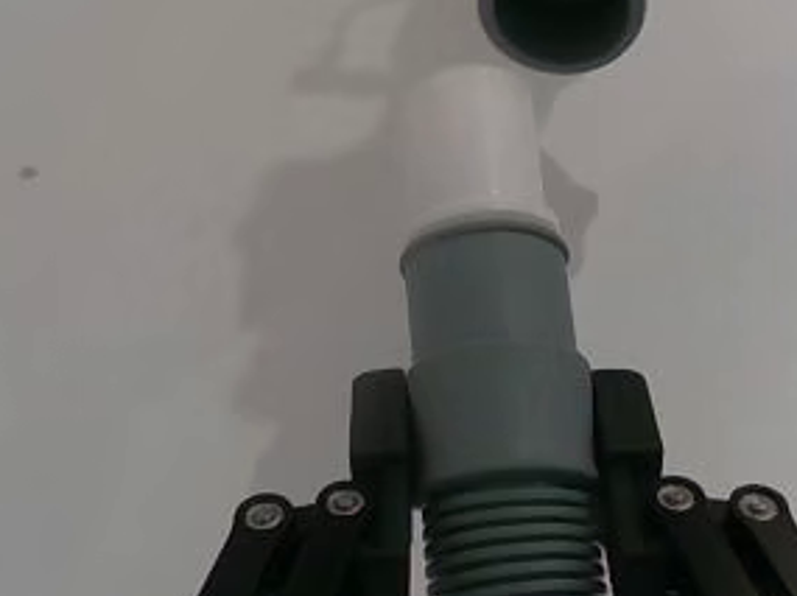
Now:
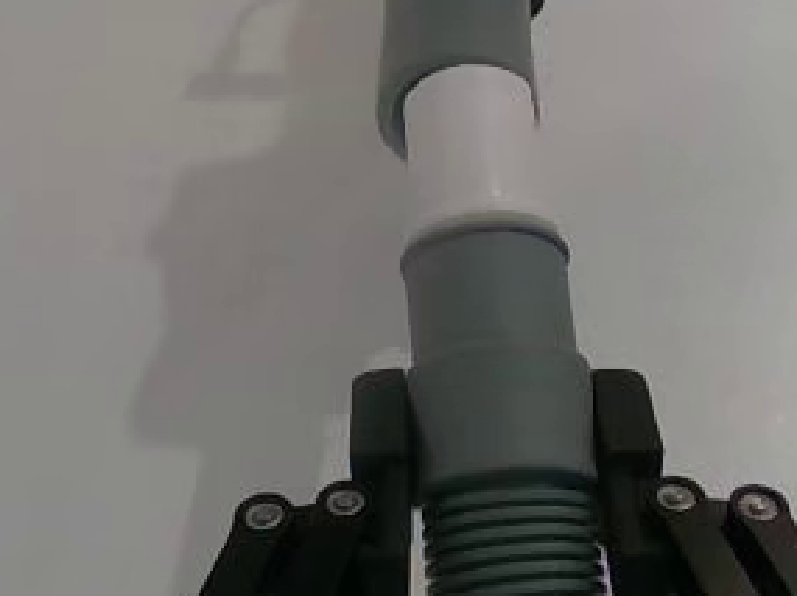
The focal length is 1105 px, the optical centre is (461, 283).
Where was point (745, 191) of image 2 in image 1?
out of view
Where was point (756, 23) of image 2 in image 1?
out of view
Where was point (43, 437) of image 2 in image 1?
[134, 416]
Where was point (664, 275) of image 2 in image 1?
[722, 279]
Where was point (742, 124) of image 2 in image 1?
out of view
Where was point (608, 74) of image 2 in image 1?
[674, 87]
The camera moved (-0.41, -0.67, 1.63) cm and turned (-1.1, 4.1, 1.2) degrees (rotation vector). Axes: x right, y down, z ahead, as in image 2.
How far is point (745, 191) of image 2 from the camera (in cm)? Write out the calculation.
Match in image 1: out of view, so can't triangulate
Depth by eye ≈ 33.6 cm
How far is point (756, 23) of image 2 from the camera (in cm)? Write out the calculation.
Match in image 1: out of view, so can't triangulate
Depth by eye ≈ 37.6 cm
